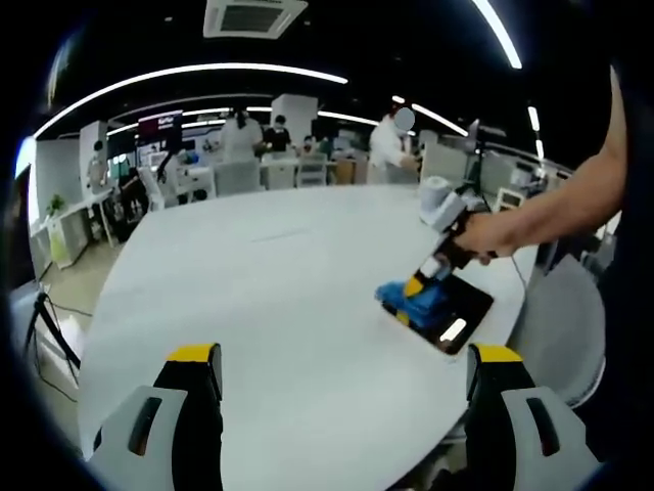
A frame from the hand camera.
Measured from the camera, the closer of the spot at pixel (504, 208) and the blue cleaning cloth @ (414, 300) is the blue cleaning cloth @ (414, 300).
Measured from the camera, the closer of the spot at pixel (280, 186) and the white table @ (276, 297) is the white table @ (276, 297).
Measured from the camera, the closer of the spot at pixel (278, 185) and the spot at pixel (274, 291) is the spot at pixel (274, 291).
